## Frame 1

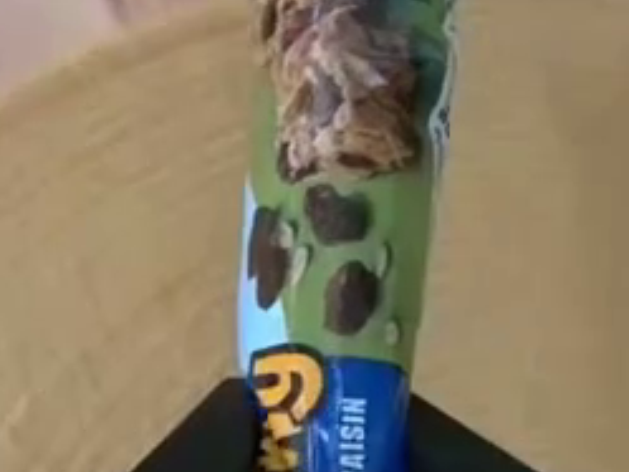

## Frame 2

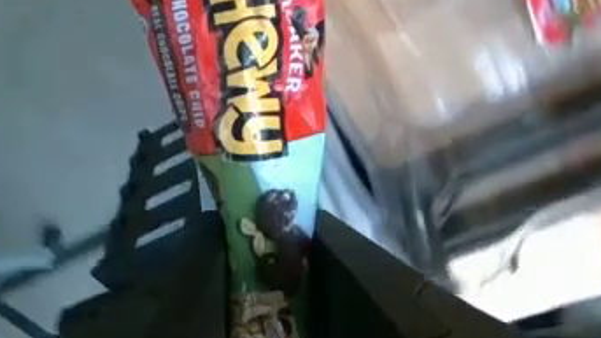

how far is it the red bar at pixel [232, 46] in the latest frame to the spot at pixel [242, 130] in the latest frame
0.5 in
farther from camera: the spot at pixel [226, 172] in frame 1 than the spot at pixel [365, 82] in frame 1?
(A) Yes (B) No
(A)
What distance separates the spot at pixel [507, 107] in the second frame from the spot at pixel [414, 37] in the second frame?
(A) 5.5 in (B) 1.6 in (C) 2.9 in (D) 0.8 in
(C)
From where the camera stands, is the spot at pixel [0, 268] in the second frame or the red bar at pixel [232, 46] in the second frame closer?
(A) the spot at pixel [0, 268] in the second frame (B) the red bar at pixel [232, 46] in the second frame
(B)
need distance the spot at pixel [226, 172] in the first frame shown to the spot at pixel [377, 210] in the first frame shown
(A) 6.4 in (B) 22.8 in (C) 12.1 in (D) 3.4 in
(D)
